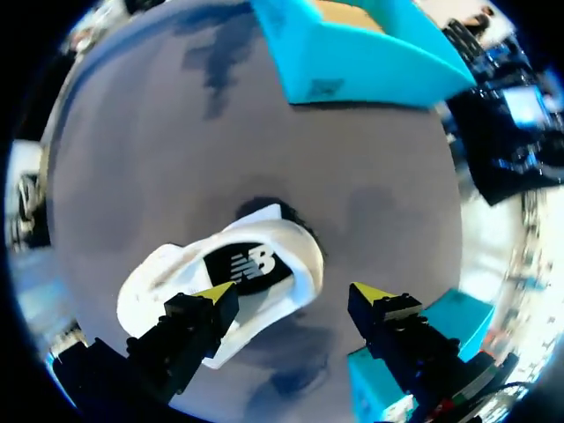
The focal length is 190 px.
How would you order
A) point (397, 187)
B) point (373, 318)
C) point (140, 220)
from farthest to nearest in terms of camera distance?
point (397, 187) → point (140, 220) → point (373, 318)

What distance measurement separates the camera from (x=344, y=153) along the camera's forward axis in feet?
0.766

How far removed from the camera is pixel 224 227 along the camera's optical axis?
0.211 meters

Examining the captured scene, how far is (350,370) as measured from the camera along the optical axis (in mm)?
244

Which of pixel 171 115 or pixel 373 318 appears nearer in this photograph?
pixel 373 318

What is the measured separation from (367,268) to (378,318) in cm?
19.3

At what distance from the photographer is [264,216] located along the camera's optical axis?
199 millimetres

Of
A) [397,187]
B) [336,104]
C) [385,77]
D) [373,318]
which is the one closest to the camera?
[373,318]

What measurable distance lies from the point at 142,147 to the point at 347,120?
11.76 inches

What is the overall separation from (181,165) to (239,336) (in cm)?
20.4

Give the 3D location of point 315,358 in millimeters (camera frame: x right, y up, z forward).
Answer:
(36, -237, 243)

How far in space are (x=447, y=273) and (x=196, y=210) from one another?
48.2 centimetres

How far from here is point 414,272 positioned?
26.8 centimetres

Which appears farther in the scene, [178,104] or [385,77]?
[178,104]

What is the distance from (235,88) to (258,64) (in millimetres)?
58

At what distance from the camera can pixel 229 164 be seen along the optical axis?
0.209 m

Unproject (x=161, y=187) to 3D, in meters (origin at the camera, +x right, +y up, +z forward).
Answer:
(-0.172, 0.038, 0.193)

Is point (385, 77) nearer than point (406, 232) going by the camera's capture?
Yes

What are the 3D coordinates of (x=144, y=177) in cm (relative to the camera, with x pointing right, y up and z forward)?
(-20.4, 5.3, 18.7)

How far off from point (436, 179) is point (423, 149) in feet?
0.205

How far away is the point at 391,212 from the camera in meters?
0.251

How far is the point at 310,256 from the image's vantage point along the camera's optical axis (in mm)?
125

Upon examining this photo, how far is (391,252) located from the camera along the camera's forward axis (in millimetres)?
255
